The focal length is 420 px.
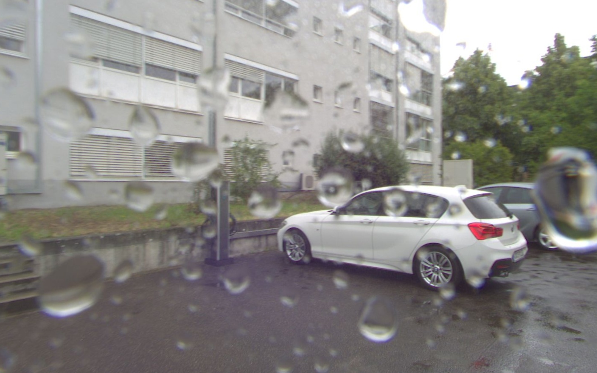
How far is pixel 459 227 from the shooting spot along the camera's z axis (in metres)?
5.67

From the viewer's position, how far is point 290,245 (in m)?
7.76

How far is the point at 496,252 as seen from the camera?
17.9 feet

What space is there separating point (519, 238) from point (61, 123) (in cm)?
1084

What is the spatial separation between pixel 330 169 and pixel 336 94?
25.7 ft

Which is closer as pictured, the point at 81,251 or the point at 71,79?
the point at 81,251

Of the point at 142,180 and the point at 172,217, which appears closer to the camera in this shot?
the point at 172,217

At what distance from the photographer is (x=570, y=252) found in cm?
1030

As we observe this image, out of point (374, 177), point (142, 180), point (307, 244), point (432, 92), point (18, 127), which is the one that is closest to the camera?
point (307, 244)

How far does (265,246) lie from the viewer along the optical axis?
29.4 ft

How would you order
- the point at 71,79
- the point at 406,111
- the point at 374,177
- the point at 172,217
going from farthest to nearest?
1. the point at 406,111
2. the point at 374,177
3. the point at 71,79
4. the point at 172,217

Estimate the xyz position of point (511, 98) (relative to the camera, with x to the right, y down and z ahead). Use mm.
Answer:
(19831, -7903, 38522)

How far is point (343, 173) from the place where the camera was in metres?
13.7

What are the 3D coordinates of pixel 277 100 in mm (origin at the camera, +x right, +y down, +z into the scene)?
(-996, -3939, 19817)

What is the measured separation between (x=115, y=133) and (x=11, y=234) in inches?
254

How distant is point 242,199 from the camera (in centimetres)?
1338

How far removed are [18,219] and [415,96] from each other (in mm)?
24778

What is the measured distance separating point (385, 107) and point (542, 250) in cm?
1615

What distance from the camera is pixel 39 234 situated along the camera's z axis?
6089mm

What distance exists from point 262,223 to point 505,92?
3579 cm

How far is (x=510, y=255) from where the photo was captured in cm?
553

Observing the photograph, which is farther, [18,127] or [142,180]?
[142,180]

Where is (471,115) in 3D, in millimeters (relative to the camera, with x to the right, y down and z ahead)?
(15708, -6218, 37636)
